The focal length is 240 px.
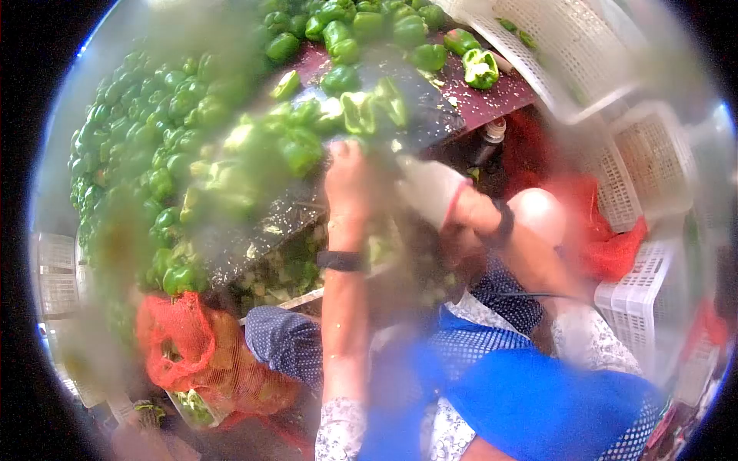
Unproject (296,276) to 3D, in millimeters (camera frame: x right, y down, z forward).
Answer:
(-218, 90, 520)

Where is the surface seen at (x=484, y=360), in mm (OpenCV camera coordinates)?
(120, 155, 253)

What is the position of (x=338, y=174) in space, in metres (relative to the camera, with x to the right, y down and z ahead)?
(-0.070, -0.087, 0.310)

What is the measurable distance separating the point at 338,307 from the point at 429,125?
36.5cm

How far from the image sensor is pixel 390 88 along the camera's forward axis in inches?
15.26

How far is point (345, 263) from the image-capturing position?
0.304 metres

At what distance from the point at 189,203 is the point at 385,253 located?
0.494 m

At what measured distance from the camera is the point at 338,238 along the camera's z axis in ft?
1.010

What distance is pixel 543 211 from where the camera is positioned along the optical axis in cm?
31.6

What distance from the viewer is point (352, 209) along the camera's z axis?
0.303 meters

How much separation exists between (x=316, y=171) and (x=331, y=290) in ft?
0.770

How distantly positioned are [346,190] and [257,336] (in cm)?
30.9

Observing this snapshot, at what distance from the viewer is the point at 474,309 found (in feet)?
1.373

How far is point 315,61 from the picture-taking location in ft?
1.554

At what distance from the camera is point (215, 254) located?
427 millimetres

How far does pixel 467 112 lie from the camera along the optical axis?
43.2cm
